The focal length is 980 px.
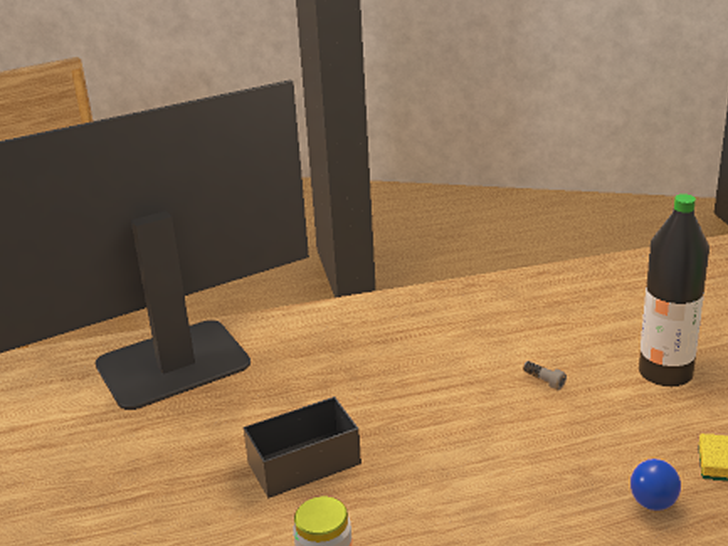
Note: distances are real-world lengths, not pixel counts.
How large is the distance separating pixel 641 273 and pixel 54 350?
1.066 metres

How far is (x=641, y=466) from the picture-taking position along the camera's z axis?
1287mm

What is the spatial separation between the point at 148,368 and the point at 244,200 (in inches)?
12.53

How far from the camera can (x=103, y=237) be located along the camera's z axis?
4.912 feet

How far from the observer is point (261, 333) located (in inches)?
67.96

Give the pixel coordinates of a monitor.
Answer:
(133,229)

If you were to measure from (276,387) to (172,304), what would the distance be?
21.0cm

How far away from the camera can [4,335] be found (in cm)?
148.7

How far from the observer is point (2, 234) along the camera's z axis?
4.660ft

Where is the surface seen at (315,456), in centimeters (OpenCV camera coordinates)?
(-6.6, 25.2, 137.2)

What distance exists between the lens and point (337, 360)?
1643 mm

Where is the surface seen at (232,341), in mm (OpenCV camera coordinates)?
(-221, 116, 1691)

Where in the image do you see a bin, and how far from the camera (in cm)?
(296, 435), 145.1 cm

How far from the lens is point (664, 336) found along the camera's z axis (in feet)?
4.863

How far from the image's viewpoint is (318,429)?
57.61 inches

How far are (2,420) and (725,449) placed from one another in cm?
107.9

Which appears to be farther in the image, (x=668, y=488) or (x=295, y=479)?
(x=295, y=479)
